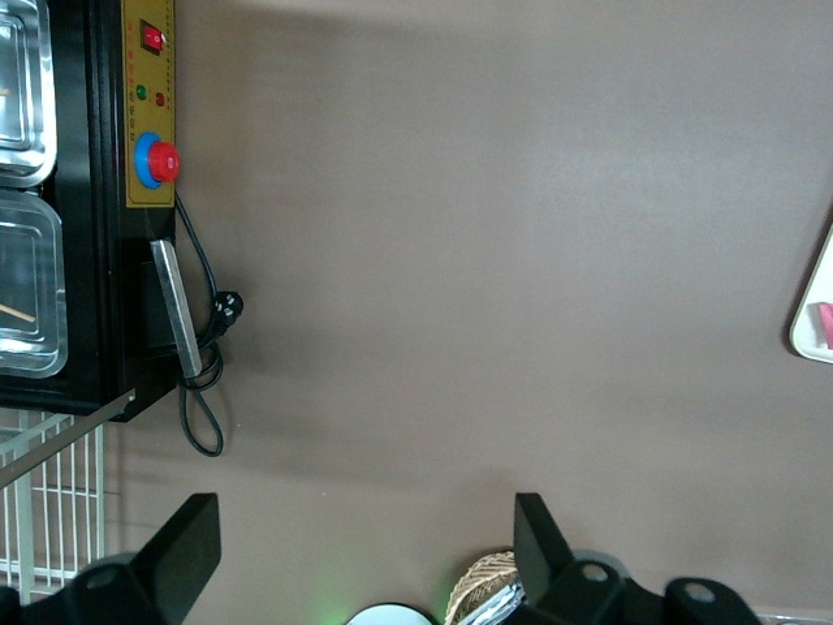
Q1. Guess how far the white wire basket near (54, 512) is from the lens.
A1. 70.1 cm.

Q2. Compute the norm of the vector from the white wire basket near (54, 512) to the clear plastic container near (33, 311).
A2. 37.8 cm.

